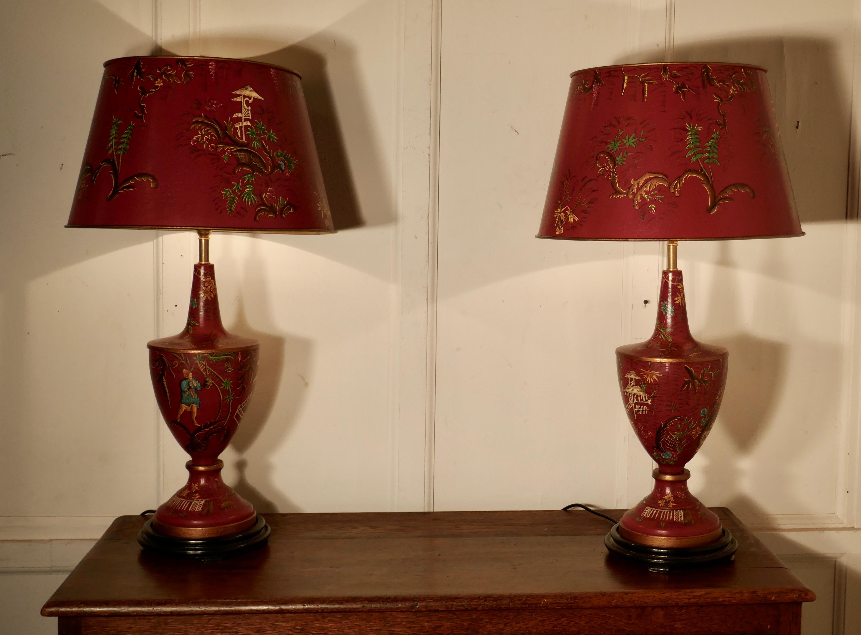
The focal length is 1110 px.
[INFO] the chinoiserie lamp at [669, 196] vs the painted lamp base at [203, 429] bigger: The chinoiserie lamp
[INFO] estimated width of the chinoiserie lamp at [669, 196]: 0.4 m
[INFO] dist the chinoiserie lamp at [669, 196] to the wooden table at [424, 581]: 0.7 m
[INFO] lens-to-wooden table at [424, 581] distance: 1.6 m
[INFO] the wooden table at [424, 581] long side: 1.1 m
